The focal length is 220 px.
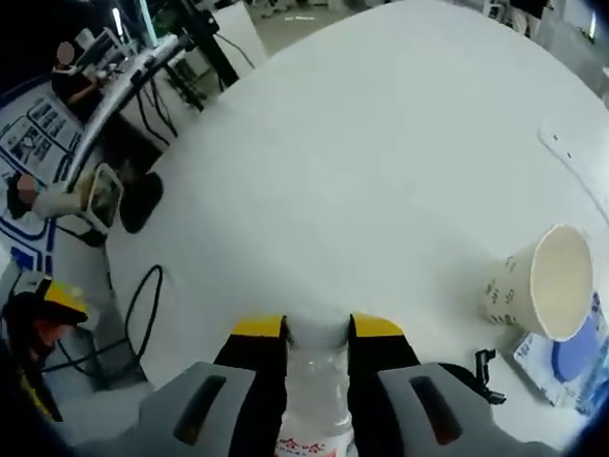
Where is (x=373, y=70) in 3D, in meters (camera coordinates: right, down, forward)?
(0.093, -0.214, 0.233)

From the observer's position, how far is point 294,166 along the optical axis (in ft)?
0.696

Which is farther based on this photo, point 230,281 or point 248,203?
point 248,203

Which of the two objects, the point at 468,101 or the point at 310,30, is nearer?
the point at 468,101

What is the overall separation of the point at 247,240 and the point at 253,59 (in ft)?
5.934

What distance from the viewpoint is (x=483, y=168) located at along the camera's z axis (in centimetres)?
15.4

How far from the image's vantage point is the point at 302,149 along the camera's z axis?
21.6cm

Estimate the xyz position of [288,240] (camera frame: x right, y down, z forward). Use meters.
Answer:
(-0.014, 0.011, 0.188)

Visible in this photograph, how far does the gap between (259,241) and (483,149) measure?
0.800 feet

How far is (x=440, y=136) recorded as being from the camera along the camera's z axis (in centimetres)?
17.7

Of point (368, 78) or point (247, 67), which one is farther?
point (247, 67)

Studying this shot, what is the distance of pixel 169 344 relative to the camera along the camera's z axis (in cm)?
18.9

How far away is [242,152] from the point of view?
9.48 inches

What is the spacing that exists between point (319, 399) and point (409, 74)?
1.232 feet

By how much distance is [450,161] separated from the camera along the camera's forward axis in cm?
16.7

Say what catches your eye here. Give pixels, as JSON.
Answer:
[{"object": "blue-and-white packet", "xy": [575, 363]}, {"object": "thin pale strip", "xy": [580, 176]}, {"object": "clear plastic bottle", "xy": [314, 409]}, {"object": "cable", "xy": [140, 326]}, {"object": "paper cup", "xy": [544, 285]}]

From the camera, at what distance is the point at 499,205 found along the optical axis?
139mm

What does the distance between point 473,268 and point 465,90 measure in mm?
229
